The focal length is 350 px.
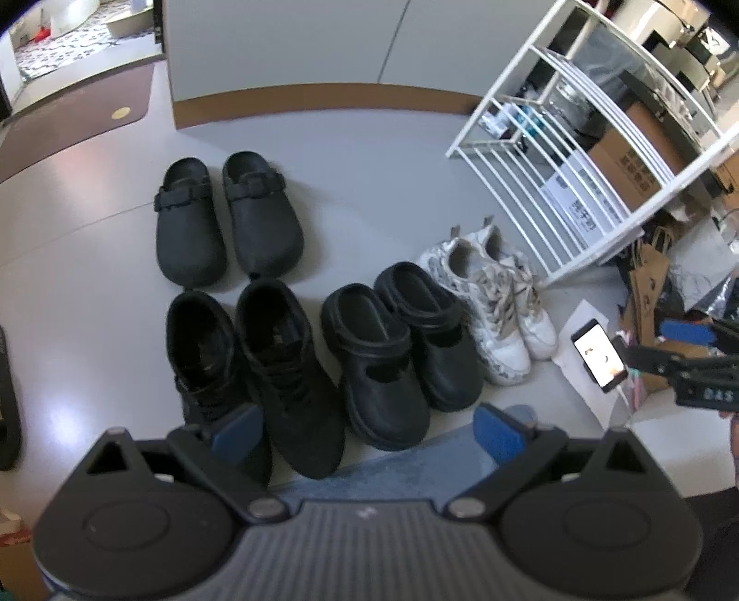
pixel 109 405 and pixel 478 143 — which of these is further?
pixel 478 143

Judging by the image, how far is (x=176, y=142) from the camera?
608mm

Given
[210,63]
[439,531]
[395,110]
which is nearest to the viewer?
[439,531]

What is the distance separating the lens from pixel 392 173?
2.353 ft

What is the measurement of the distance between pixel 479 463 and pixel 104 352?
65.7 centimetres

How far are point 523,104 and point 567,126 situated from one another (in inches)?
11.79

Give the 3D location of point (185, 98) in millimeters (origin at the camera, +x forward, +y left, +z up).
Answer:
(545, 399, 494)

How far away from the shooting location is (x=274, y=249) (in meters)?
0.508

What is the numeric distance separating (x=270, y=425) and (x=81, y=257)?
0.494 meters

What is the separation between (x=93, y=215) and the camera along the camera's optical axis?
1.645 feet

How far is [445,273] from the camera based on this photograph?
1.816 feet

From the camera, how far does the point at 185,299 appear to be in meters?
0.402

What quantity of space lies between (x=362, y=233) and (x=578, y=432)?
0.611 meters

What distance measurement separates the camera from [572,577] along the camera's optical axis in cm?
3.6

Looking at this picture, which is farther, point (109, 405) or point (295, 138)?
point (295, 138)

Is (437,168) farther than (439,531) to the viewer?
Yes

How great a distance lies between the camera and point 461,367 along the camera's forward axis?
1.648 ft

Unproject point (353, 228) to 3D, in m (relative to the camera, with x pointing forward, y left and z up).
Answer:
(0.633, 0.028, 0.183)

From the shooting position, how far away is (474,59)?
685mm

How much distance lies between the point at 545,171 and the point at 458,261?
650mm

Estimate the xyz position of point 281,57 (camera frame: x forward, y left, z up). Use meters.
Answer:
(0.549, 0.187, 0.571)

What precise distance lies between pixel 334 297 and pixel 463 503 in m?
0.459

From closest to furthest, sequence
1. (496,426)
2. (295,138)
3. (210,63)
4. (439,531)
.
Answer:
(439,531) < (496,426) < (210,63) < (295,138)
